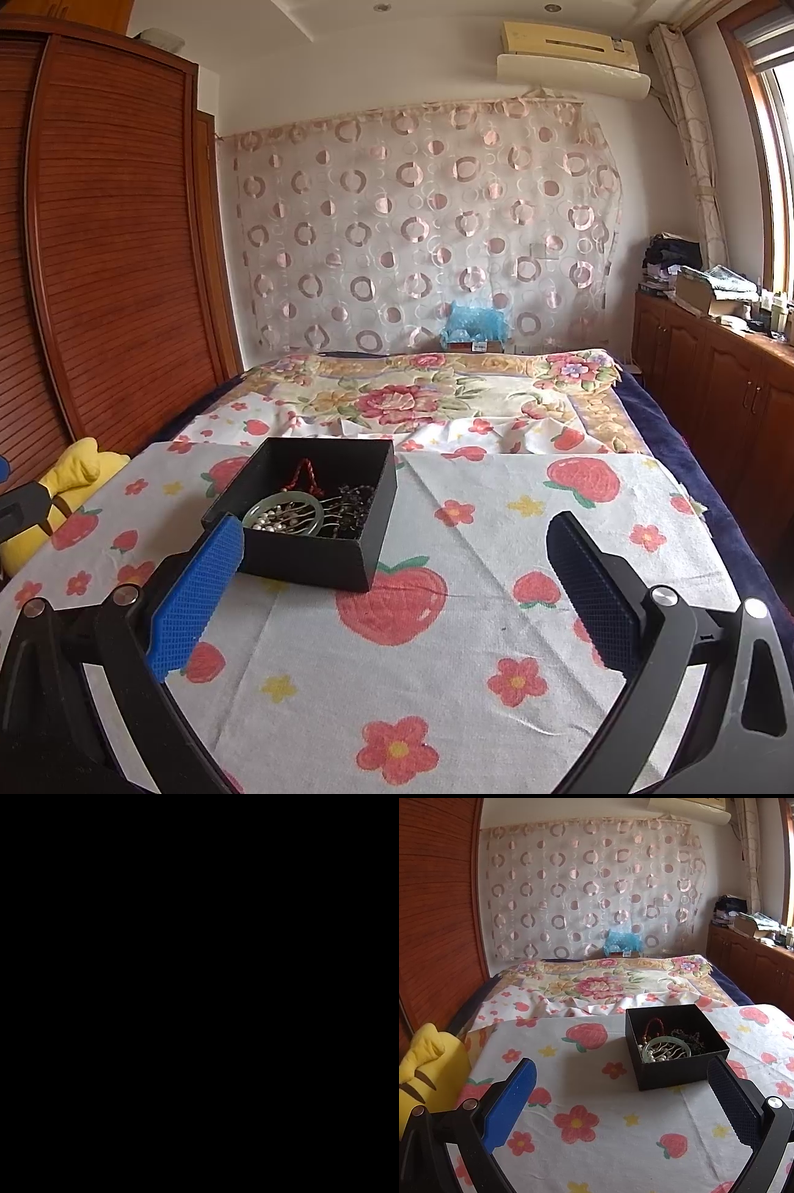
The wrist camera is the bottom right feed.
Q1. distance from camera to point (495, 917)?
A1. 195.2 cm

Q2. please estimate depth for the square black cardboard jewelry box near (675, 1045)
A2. 31.0 cm

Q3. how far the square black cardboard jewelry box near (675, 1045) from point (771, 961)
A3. 152.1 cm

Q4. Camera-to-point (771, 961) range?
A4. 120.3 cm

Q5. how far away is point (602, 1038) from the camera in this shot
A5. 37.5 cm

